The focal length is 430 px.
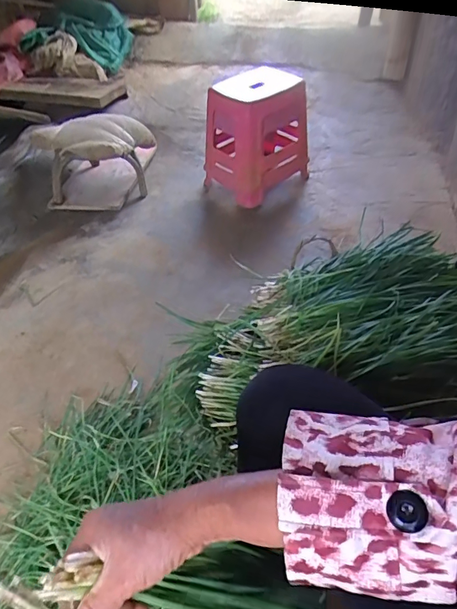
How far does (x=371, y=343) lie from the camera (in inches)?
25.79

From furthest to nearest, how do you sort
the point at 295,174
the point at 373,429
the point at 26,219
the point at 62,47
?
the point at 62,47, the point at 295,174, the point at 26,219, the point at 373,429

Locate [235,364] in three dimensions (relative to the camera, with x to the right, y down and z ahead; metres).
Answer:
(0.013, 0.102, 0.738)

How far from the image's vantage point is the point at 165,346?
3.605 ft

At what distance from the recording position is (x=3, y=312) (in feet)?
4.117

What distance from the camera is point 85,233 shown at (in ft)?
5.185

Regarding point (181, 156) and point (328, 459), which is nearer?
point (328, 459)

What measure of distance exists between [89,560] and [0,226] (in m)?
1.460

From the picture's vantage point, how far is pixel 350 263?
32.18 inches

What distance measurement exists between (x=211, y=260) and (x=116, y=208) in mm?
439

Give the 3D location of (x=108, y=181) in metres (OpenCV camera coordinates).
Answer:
(-0.517, -0.529, 1.873)

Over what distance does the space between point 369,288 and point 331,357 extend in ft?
0.576

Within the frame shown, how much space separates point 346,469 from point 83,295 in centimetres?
112.9

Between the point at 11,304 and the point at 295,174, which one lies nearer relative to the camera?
the point at 11,304

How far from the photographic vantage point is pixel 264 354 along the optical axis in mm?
725

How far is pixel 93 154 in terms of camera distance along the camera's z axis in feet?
5.211

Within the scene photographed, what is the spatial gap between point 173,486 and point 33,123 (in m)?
1.816

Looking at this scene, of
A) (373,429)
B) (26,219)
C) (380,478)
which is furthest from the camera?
(26,219)

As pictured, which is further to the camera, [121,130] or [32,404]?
[121,130]

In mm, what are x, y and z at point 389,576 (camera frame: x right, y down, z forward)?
(109, 185, 295)

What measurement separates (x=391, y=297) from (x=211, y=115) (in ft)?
3.879

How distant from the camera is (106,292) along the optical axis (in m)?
1.320

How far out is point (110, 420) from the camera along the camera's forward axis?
0.902 meters
